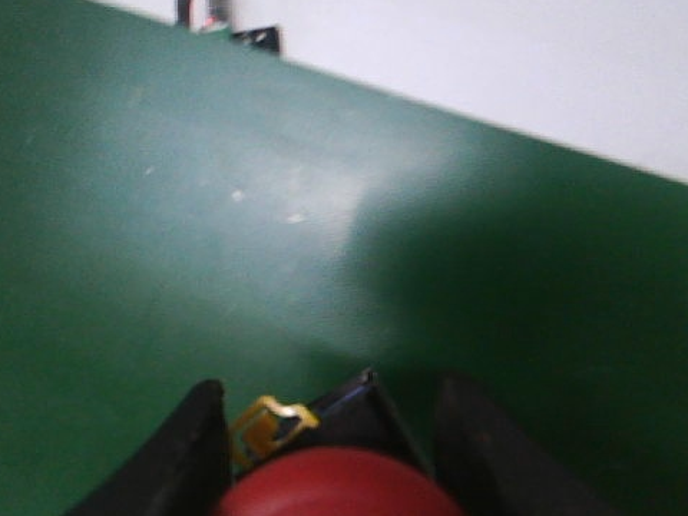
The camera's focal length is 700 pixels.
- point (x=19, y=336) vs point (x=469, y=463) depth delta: 9 centimetres.
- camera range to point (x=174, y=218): 18 centimetres.
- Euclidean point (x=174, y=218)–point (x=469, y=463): 11 centimetres.
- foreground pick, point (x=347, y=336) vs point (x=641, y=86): Point (x=347, y=336).
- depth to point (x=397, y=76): 24 centimetres.
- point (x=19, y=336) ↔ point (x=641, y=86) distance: 20 centimetres.
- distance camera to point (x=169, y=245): 18 centimetres.
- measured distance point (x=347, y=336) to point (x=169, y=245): 5 centimetres.
